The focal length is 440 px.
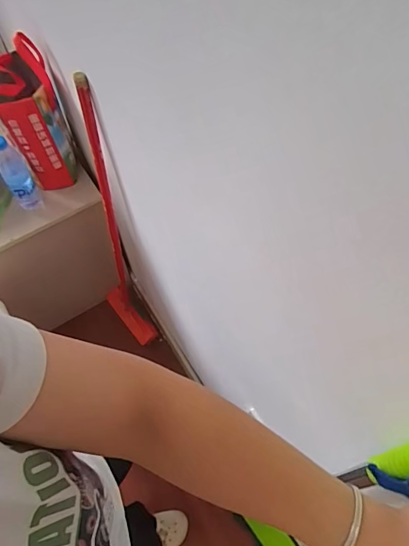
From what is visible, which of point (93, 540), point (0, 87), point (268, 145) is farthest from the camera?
point (0, 87)

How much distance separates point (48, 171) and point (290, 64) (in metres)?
0.766

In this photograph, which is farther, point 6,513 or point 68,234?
point 68,234

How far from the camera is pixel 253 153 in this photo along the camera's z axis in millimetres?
759

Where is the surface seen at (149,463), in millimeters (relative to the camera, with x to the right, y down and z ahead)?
(-43, 148, 330)

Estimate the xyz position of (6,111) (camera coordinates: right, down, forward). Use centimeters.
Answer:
(-43.5, -35.3, 99.0)

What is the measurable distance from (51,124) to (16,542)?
0.985 m

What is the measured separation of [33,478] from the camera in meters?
0.271

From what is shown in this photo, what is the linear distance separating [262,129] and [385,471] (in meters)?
0.517

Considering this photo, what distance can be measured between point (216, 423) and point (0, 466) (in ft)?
0.504

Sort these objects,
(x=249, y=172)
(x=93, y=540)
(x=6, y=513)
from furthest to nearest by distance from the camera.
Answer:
(x=249, y=172) > (x=93, y=540) > (x=6, y=513)

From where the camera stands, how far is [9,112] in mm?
995

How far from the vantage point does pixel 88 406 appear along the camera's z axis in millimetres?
299

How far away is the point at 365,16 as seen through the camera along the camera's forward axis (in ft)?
1.566

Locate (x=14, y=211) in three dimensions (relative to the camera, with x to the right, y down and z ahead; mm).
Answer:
(-500, -160, 1164)

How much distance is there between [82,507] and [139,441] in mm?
61

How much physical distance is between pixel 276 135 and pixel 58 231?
0.731m

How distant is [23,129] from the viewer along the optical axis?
1035mm

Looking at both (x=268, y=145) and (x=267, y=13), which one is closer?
(x=267, y=13)

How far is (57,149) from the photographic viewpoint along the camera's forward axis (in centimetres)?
110.4

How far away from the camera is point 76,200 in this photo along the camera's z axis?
1193 mm

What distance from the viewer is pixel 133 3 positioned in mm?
721

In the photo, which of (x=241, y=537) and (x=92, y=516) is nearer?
(x=92, y=516)
